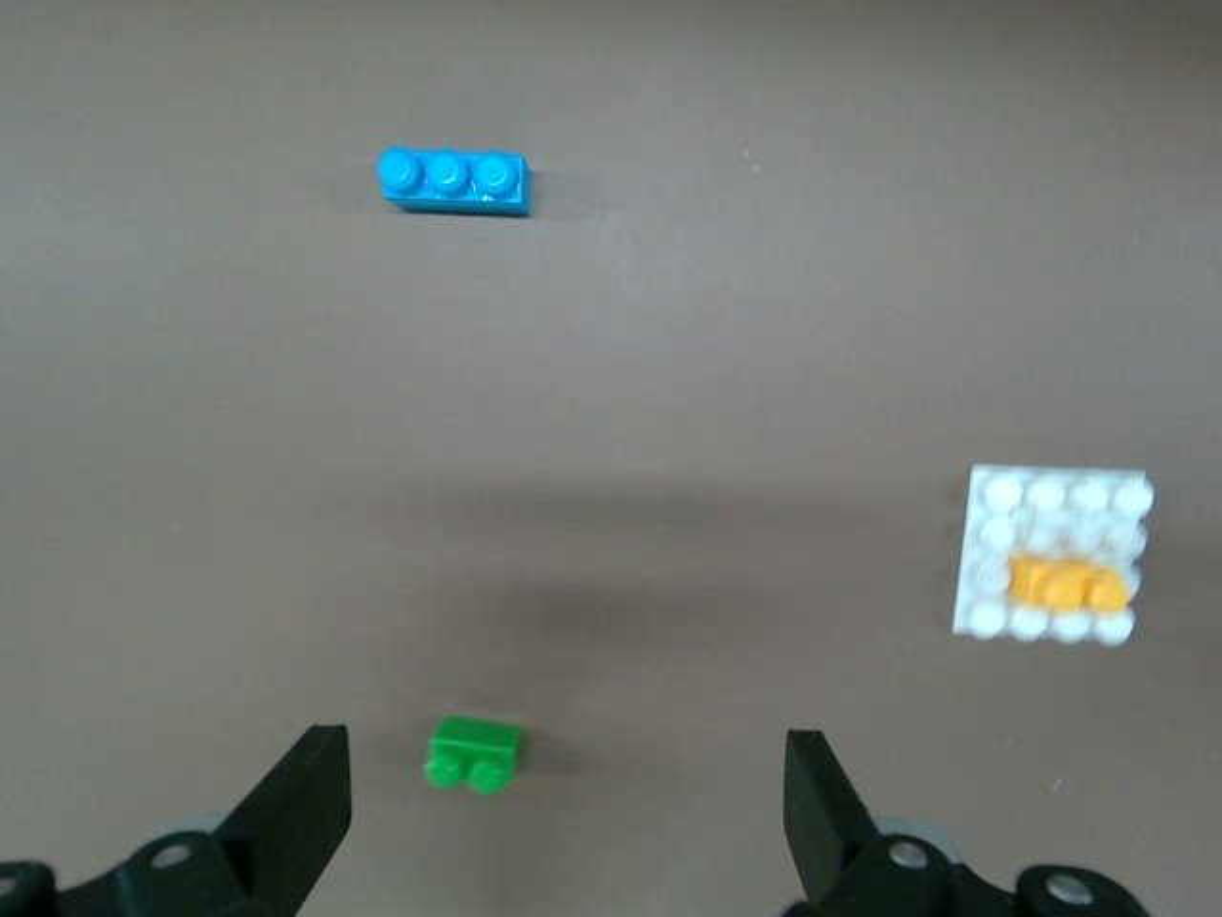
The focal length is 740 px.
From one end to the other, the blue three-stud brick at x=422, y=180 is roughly 9.6 centimetres.
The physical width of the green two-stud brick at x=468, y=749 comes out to 6.4 centimetres.
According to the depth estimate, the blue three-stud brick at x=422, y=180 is 48.6 centimetres from the camera.
